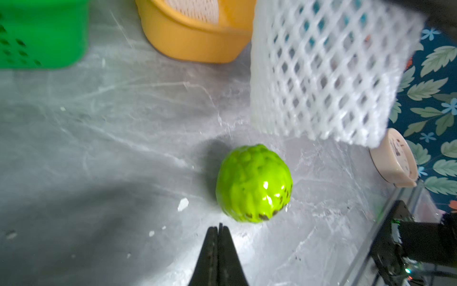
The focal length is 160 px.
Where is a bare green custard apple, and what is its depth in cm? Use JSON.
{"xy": [254, 185], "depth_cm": 13.2}
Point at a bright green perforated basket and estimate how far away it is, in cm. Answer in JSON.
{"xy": [43, 27], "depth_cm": 11.6}
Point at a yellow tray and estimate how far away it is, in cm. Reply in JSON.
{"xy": [188, 39], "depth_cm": 17.5}
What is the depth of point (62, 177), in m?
0.13
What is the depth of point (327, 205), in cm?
26.5
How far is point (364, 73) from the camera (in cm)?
7.2
